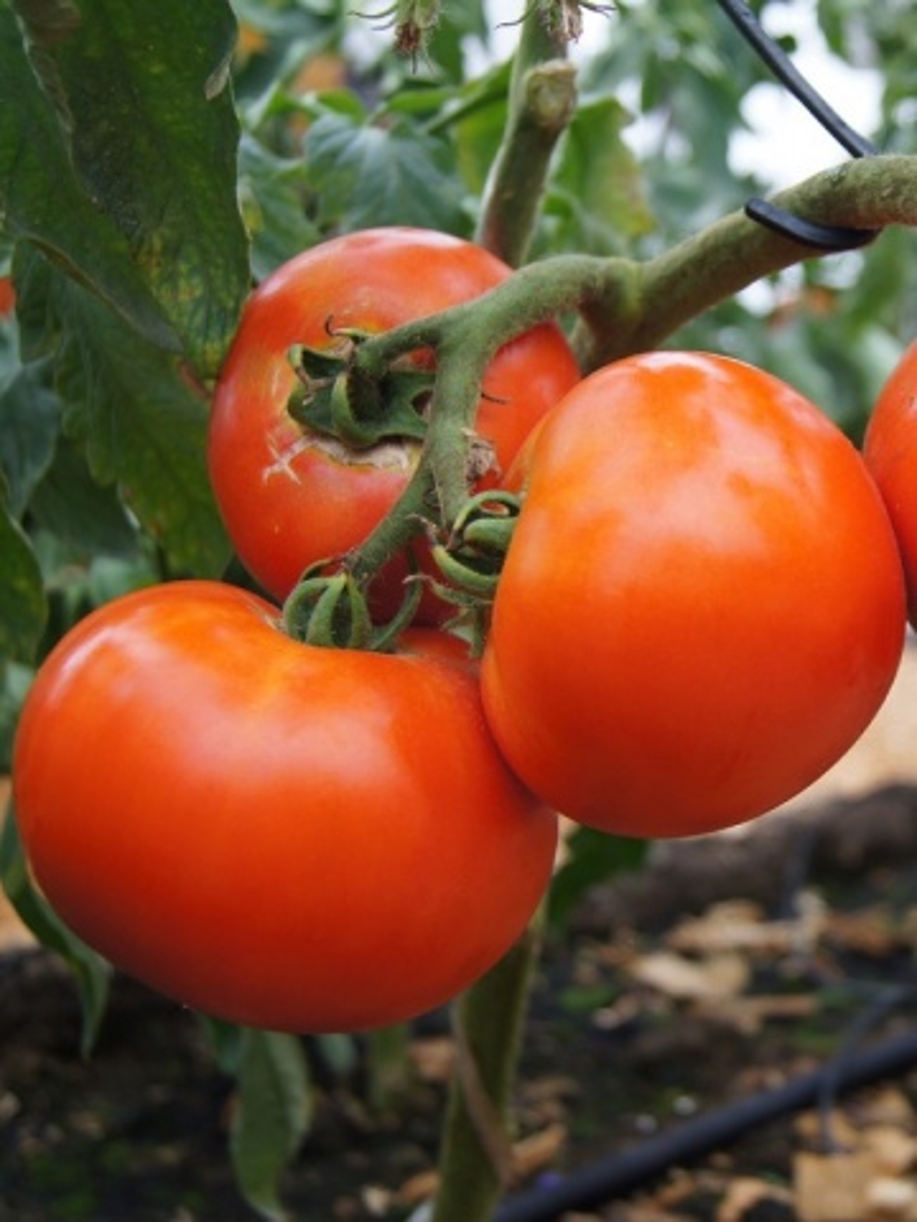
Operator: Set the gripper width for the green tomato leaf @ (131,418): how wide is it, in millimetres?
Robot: 37
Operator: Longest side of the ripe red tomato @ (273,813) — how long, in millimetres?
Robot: 83
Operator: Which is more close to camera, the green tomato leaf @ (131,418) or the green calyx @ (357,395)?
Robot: green calyx
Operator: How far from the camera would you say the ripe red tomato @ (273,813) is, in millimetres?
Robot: 372
